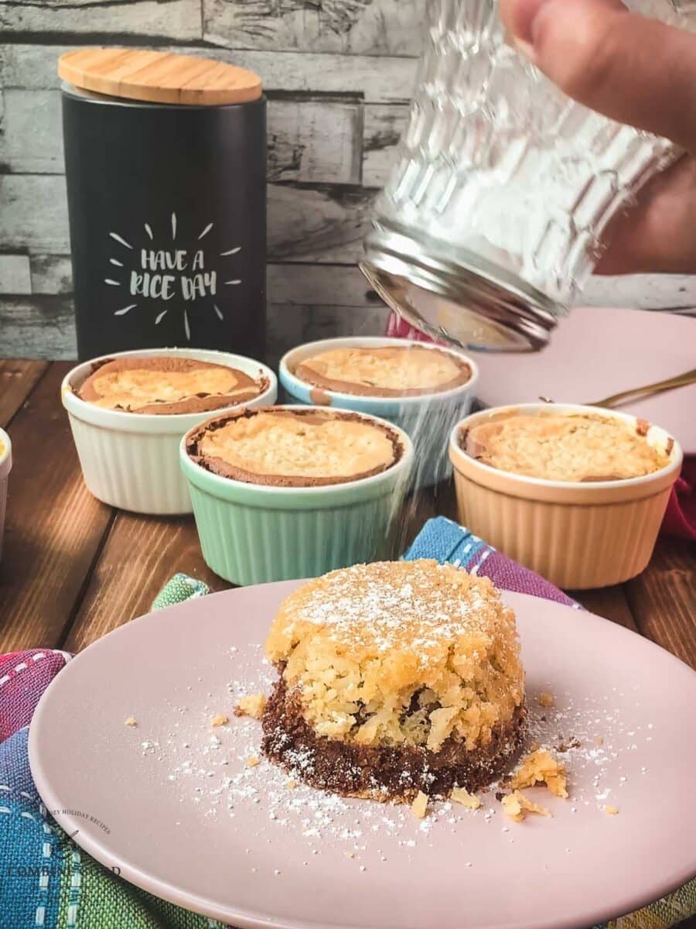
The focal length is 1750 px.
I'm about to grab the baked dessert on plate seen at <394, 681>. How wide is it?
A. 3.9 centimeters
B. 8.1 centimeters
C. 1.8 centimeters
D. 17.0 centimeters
B.
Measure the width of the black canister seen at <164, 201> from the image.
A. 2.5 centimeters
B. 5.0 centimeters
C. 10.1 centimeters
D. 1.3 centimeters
C.
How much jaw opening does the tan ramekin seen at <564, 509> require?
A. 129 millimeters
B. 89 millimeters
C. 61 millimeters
B.
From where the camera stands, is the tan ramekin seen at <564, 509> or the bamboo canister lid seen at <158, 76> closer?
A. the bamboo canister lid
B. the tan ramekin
B.
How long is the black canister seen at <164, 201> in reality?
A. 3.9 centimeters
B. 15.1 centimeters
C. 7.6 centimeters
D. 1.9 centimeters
B.
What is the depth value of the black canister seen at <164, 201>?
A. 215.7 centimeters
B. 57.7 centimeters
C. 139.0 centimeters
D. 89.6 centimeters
D.
